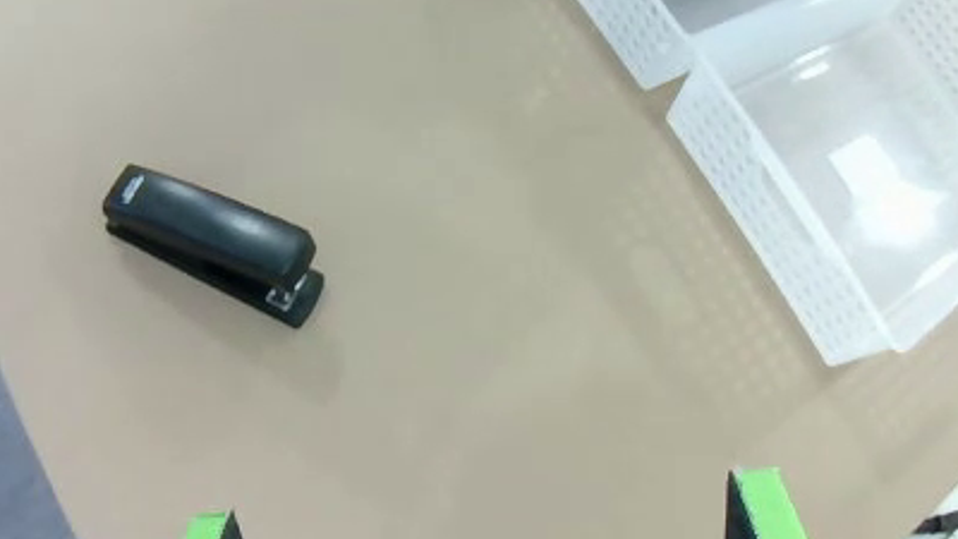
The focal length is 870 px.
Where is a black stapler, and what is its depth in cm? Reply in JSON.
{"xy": [255, 255], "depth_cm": 40.4}
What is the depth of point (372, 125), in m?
0.505
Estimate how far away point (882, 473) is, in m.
0.483
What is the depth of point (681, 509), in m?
0.455
